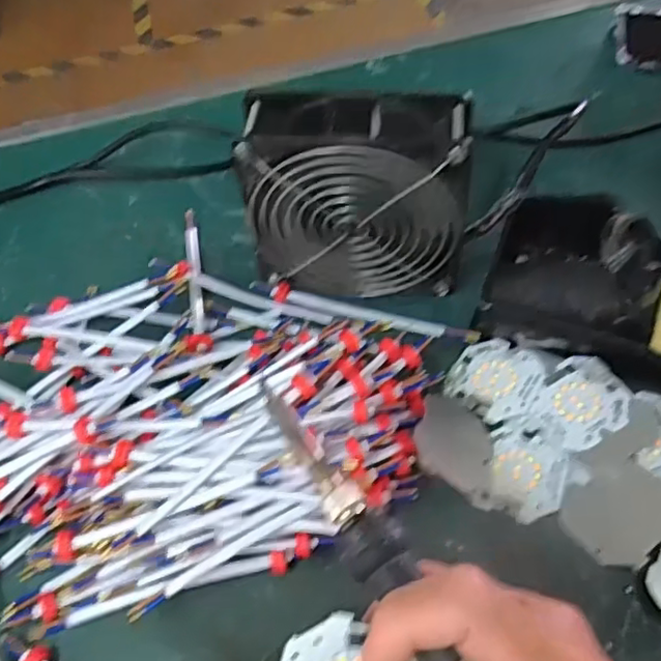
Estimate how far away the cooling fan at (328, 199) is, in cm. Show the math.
Edge pixels: (234, 169), (470, 169)
Real size ≈ 13.3 cm
Size in pixels = 470 - 234 = 236 px
Focal length ≈ 660 px
Distance = focal length * real size / size in pixels = 660 * 13.3 / 236 = 37.2 cm
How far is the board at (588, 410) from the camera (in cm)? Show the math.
Edge pixels: (565, 360), (612, 433)
Real size ≈ 4.6 cm
Size in pixels = sqrt((612 - 565)^2 + (433 - 360)^2) = 87 px
Distance = focal length * real size / size in pixels = 660 * 4.6 / 87 = 34.9 cm
